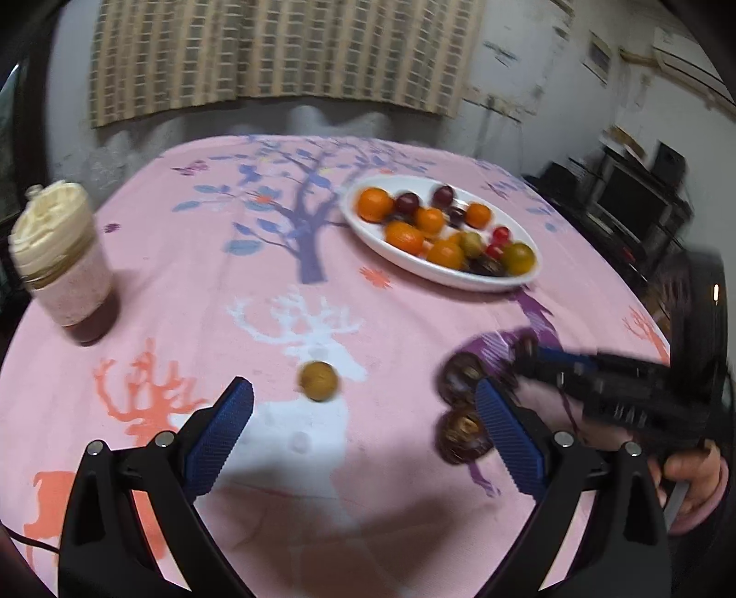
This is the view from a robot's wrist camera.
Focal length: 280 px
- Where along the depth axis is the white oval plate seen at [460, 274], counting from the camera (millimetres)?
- The depth is 230 millimetres.
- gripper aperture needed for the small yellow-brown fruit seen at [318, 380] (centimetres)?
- Around 2.6 centimetres across.
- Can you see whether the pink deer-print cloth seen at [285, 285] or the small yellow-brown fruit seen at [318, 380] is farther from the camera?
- The pink deer-print cloth is deeper.
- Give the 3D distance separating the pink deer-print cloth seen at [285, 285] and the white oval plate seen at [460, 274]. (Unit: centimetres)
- Around 15.0 centimetres, point to point.
